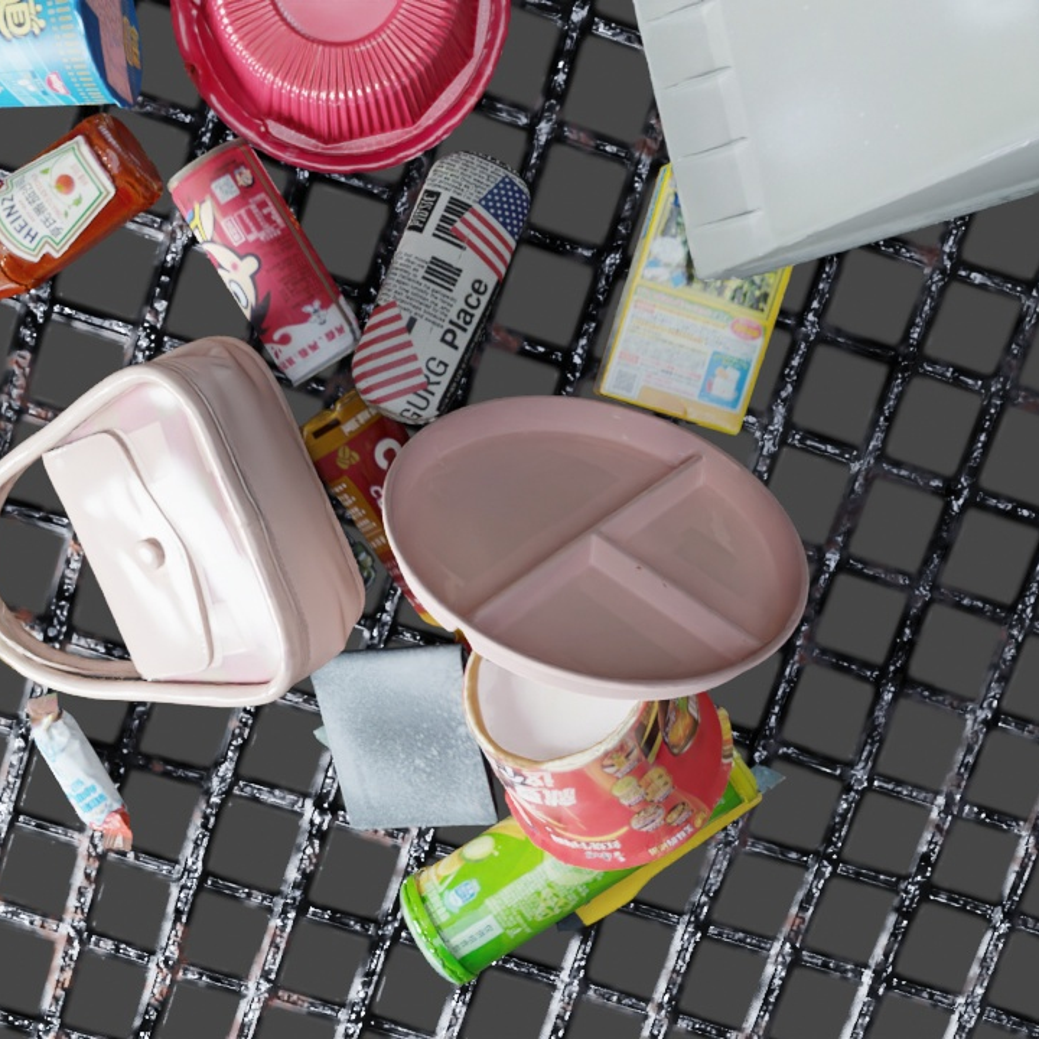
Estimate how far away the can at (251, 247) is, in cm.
75.1
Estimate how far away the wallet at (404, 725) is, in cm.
78.8
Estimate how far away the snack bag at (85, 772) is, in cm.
80.0
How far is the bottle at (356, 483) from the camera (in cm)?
77.2
